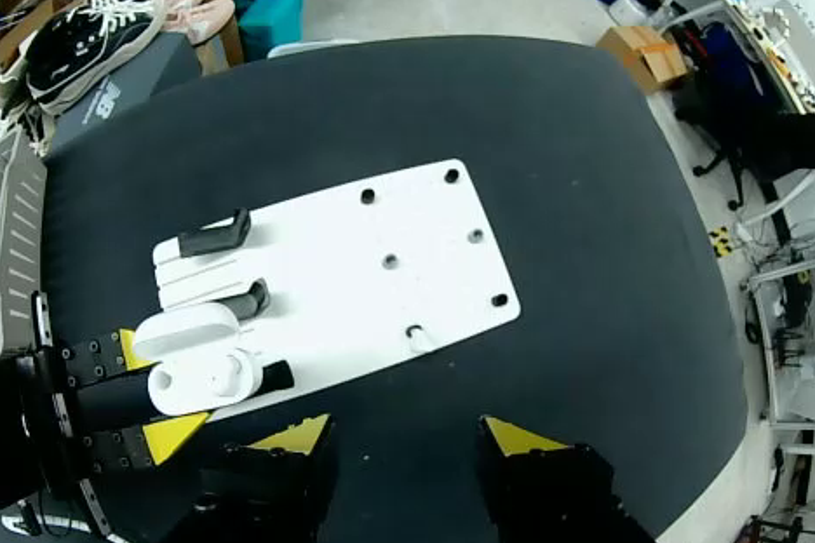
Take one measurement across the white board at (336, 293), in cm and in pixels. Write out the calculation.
Physical size ≈ 15.7 cm
Edges: (304, 197), (363, 374)
Size in pixels = √((363 - 304)² + (374 - 197)²) = 187 px
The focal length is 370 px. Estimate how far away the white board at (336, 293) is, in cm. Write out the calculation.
Distance from the camera = focal length × physical size / size in pixels = 370 × 15.7 / 187 = 31.1 cm
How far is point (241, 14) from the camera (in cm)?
87.5
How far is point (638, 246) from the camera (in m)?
0.371
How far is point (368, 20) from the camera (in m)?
1.304
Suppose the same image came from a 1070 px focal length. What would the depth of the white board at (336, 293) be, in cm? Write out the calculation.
Distance from the camera = focal length × physical size / size in pixels = 1070 × 15.7 / 187 = 89.8 cm
